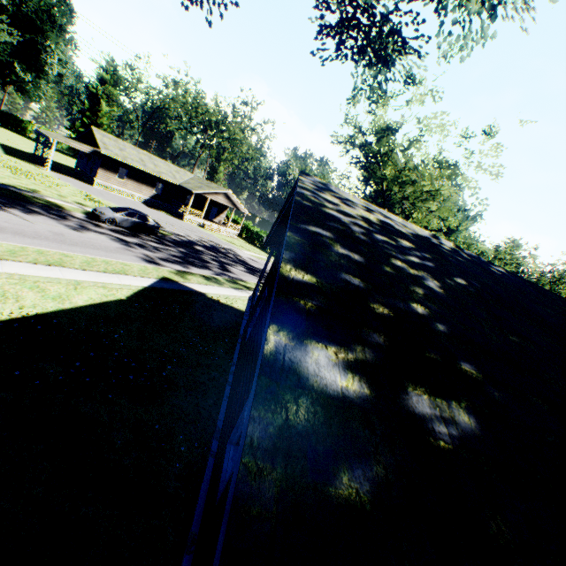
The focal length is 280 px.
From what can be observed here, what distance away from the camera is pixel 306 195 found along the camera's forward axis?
171 inches

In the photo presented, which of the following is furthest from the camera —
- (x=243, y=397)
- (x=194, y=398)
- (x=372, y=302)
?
(x=194, y=398)

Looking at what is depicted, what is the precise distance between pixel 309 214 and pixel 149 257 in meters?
17.7

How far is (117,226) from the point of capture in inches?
889

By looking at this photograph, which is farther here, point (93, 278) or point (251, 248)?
point (251, 248)

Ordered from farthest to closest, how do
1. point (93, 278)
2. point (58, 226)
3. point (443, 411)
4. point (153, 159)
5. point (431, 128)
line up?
point (153, 159), point (431, 128), point (58, 226), point (93, 278), point (443, 411)

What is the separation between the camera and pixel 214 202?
48062mm

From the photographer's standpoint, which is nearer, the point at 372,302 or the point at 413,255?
the point at 372,302

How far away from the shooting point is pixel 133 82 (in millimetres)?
73312

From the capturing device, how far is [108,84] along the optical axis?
183 feet

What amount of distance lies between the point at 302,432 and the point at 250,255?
36.4 meters

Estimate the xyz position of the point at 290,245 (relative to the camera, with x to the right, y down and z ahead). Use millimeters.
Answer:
(69, -344, 2588)

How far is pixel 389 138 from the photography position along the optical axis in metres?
23.0

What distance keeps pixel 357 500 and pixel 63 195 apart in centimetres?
3196

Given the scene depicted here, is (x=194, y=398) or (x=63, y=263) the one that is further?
(x=63, y=263)

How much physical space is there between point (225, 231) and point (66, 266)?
3422 cm

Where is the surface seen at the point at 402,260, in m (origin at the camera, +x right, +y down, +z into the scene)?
(1.56, -0.29, 3.69)

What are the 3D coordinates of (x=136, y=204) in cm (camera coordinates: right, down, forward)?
(-1901, -1016, 3675)

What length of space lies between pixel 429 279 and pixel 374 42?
2279cm

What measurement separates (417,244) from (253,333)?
4690 millimetres

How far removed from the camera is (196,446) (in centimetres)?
684

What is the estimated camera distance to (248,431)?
1066mm

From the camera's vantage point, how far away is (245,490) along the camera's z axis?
2.98 ft
